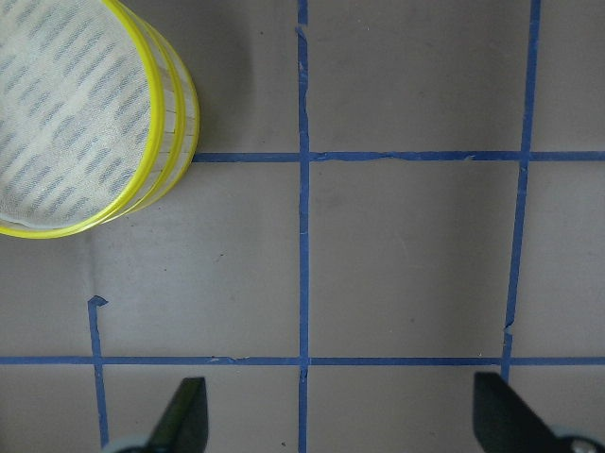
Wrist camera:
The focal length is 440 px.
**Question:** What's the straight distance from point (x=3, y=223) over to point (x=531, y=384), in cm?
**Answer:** 57.6 cm

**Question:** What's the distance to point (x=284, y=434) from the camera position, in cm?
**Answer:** 53.4 cm

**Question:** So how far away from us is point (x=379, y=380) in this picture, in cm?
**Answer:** 52.0 cm

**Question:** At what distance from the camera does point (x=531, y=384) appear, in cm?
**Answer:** 51.9 cm

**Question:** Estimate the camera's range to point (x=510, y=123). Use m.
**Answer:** 0.465 m

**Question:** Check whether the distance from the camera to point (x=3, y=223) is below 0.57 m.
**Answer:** yes

